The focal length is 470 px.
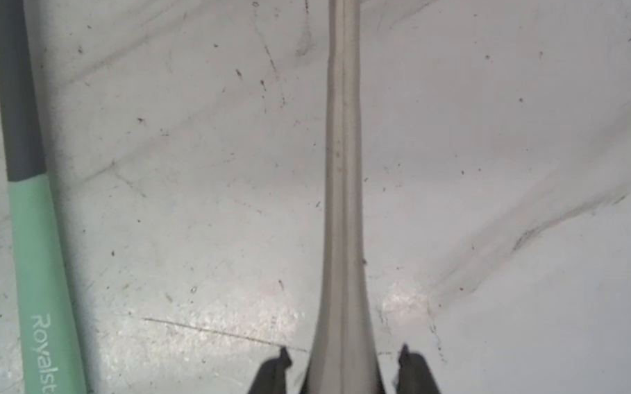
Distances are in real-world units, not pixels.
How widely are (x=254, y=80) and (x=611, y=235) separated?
153 mm

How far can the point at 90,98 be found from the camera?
0.170 m

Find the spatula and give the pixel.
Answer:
(341,27)

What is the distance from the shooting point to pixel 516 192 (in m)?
0.181

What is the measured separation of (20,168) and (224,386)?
0.344ft

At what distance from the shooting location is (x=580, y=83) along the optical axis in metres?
0.172

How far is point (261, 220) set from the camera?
18.1 centimetres

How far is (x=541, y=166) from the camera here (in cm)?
17.9

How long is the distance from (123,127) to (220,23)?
5.0 centimetres

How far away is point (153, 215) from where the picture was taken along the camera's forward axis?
18.0 centimetres

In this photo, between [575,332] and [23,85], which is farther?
[575,332]

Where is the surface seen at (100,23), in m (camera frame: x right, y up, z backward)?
(-0.077, 0.058, -0.164)

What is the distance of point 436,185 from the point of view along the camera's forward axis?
7.07 inches

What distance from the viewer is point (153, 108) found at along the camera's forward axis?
0.560 feet

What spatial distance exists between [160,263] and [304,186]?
0.060 metres

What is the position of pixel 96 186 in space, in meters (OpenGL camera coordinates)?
(-0.080, 0.005, -0.177)

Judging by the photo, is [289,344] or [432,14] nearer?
[432,14]

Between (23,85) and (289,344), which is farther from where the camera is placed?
(289,344)
